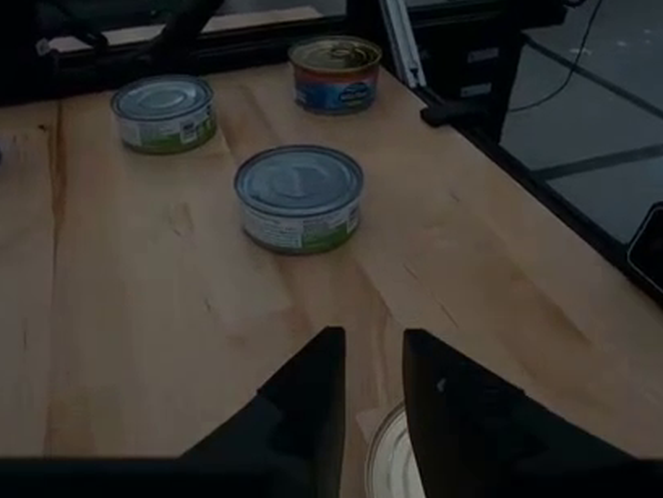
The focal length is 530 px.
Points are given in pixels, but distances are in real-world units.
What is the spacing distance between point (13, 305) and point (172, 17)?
35.3 cm

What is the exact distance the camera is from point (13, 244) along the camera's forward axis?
35.4cm

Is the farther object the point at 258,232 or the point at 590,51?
the point at 590,51

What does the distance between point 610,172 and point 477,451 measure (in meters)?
2.077

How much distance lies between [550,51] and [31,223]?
2.917m

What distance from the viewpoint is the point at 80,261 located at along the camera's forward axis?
34.0 centimetres

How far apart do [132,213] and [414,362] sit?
33.3cm

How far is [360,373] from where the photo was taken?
0.270 meters

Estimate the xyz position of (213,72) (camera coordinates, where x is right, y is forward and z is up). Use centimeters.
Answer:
(-12.7, 57.0, 19.0)

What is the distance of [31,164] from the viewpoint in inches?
17.10

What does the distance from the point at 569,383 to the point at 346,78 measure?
0.325 m

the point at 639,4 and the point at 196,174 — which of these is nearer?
the point at 196,174

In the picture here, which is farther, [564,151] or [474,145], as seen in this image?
[564,151]

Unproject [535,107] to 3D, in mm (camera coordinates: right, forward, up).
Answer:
(882, 2273, 608)

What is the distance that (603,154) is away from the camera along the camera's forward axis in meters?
1.973

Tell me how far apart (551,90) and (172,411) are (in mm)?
2528

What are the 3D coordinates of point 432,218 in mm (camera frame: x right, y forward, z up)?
(71, 372, 22)

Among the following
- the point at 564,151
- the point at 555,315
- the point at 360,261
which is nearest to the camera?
the point at 555,315

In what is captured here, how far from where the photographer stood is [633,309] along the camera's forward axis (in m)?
0.303

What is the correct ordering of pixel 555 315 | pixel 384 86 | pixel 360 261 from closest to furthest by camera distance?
pixel 555 315
pixel 360 261
pixel 384 86

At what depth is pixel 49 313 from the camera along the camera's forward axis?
0.305 meters

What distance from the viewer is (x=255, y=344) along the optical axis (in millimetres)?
286

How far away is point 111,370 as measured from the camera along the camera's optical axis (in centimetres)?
27.3
